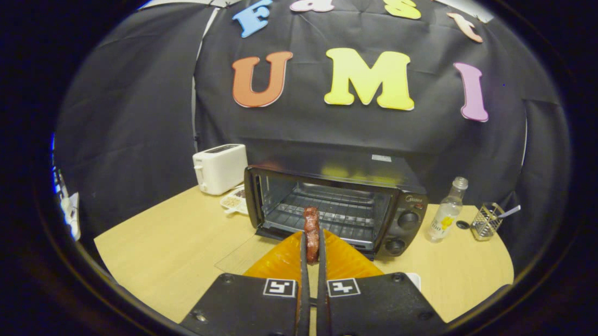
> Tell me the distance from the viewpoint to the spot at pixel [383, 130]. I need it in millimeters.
about 584 mm
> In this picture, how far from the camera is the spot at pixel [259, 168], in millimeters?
about 335 mm
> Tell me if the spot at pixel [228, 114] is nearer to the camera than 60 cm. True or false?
false
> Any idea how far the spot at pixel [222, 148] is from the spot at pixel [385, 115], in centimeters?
about 69.2 cm
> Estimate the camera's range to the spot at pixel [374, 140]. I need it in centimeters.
about 60.5 cm
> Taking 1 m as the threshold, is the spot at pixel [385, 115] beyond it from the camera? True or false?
false
